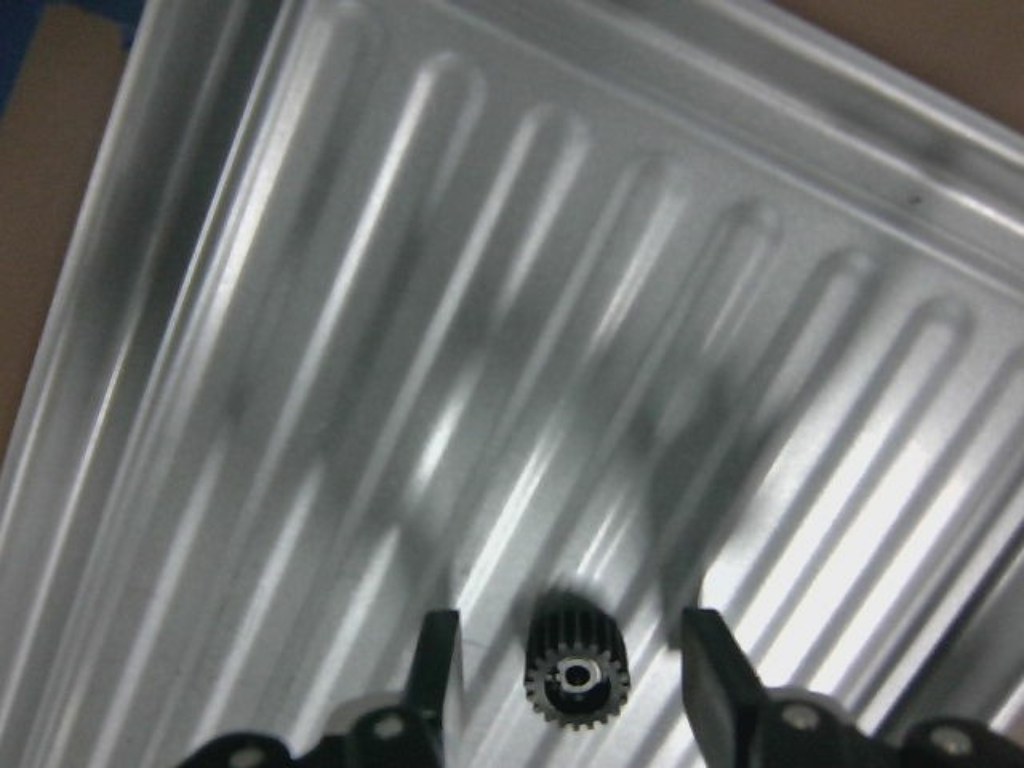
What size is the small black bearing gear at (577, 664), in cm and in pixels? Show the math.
Physical size ≈ 2.4 cm
Edges: (577, 607), (577, 728)
Apparent size = 728 − 607 = 121 px
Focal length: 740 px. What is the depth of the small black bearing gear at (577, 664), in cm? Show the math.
Depth = focal length × physical size / apparent size = 740 × 2.4 / 121 = 14.7 cm
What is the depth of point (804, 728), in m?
0.108
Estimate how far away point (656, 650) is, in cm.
15.9
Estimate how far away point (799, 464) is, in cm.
14.7
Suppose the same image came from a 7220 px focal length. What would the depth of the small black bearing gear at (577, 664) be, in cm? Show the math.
Depth = focal length × physical size / apparent size = 7220 × 2.4 / 121 = 143.2 cm
